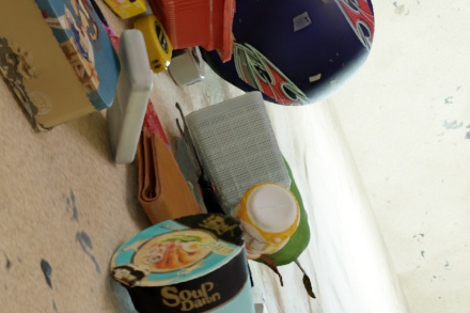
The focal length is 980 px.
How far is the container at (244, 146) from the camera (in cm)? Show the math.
Opposite edges: (195, 110), (232, 213)
Physical size ≈ 11.9 cm
Apparent size = √((232 - 195)² + (213 - 110)²) = 109 px
Distance from the camera = focal length × physical size / apparent size = 980 × 11.9 / 109 = 107.0 cm
